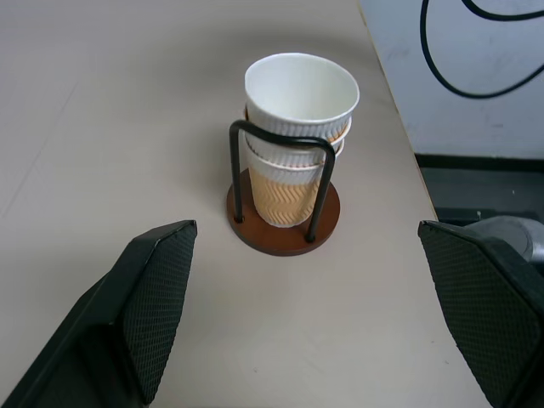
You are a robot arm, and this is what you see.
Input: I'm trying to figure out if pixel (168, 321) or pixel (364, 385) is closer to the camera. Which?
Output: Pixel (168, 321)
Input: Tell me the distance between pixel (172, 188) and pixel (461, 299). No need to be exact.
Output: 28 cm
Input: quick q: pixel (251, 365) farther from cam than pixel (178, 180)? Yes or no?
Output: No
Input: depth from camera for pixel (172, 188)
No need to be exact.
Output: 32 cm
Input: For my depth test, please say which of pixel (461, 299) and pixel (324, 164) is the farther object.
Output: Pixel (324, 164)
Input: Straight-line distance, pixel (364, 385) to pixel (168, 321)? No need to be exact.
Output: 21 cm
